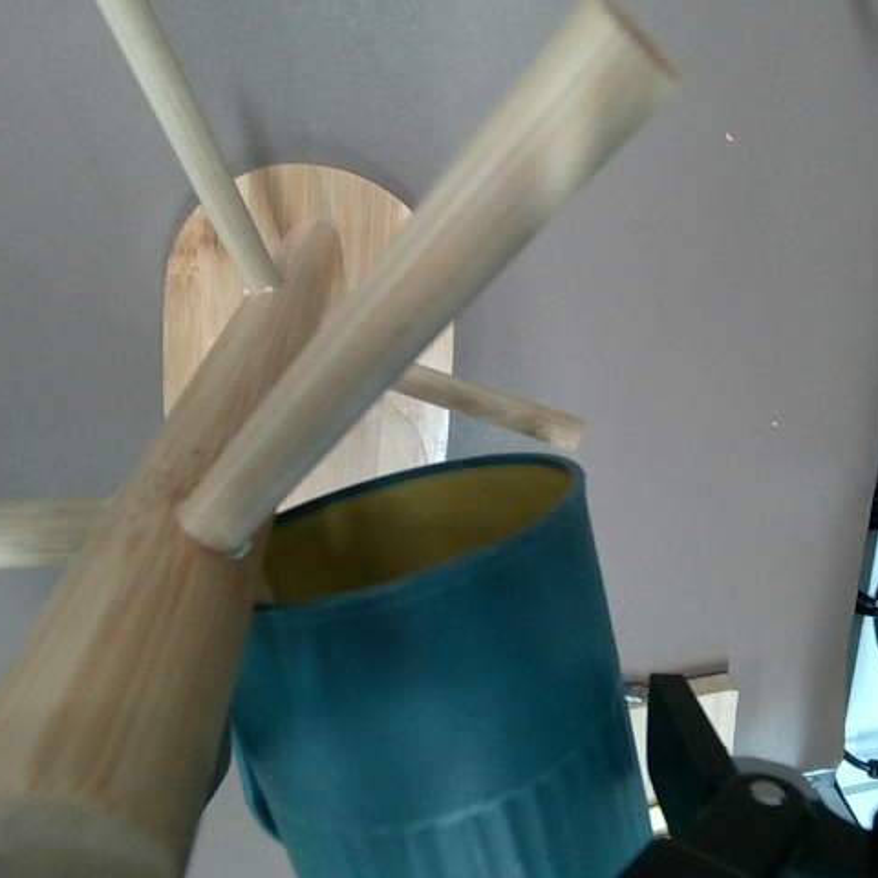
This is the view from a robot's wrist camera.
How far is the wooden mug tree from the end of the gripper fingers? In m, please.
Answer:
Around 0.108 metres
